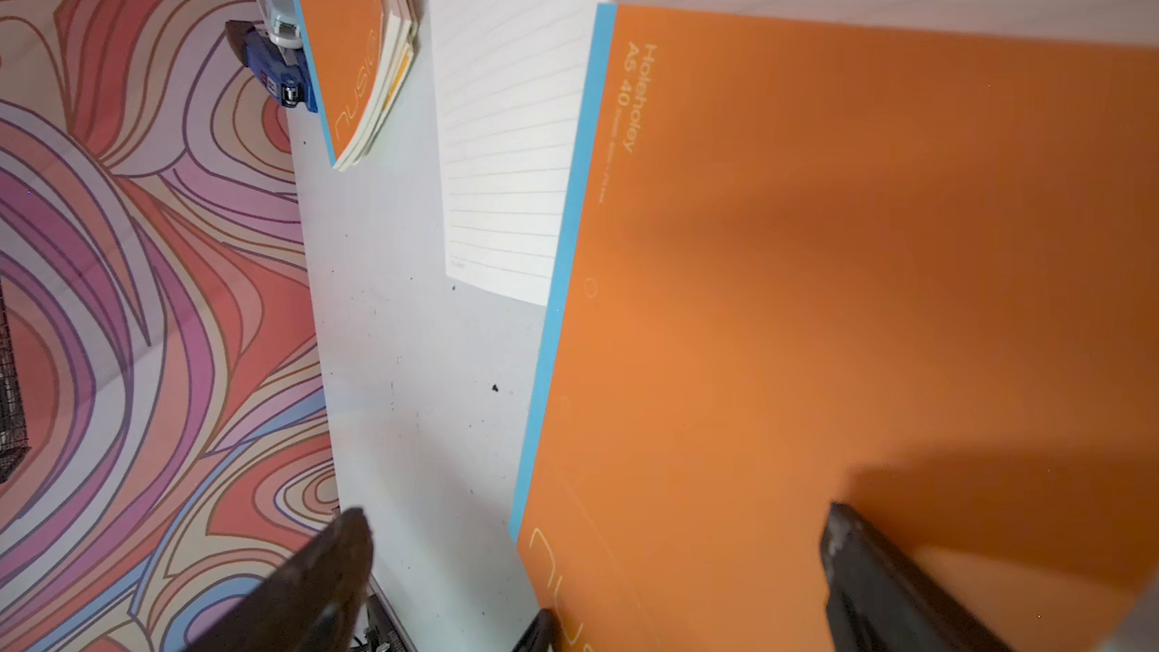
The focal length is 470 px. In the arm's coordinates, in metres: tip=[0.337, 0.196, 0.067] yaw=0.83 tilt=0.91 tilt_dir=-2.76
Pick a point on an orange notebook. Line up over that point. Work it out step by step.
Orange notebook: at (921, 290)
Going straight down, the gripper lands at: (729, 462)
Error right in the picture: about 0.040 m
Error up in the picture: about 0.048 m
Picture right, in the arm's axes = (cos(yaw), sin(yaw)) = (cos(0.83), sin(0.83)) = (0.675, 0.738)
Picture up, in the arm's axes = (-sin(yaw), cos(yaw)) = (-0.738, 0.675)
Move = error right * picture right + error up * picture up = 0.040 * (0.675, 0.738) + 0.048 * (-0.738, 0.675) = (-0.008, 0.062) m
Goal = tip + move = (0.337, 0.196) + (-0.008, 0.062) = (0.329, 0.258) m
Length of the move = sqrt((-0.008)^2 + 0.062^2) = 0.063 m
Lined up before moving (within 0.02 m)? 0.063 >= 0.02, so no
